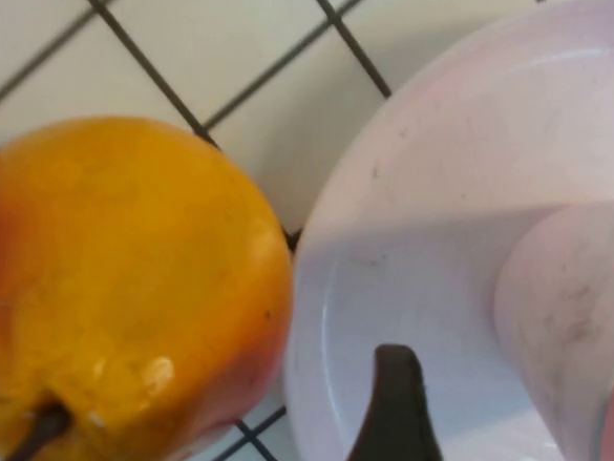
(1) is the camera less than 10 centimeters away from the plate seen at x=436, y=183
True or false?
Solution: false
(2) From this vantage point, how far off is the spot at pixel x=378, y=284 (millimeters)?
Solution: approximately 194 millimeters
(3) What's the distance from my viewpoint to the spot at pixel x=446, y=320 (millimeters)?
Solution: approximately 197 millimeters
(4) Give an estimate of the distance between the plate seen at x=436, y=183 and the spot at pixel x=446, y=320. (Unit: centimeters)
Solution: approximately 4.3 centimeters
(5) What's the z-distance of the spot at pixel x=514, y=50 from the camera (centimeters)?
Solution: approximately 18.2 centimeters
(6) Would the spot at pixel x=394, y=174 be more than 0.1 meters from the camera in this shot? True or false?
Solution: true
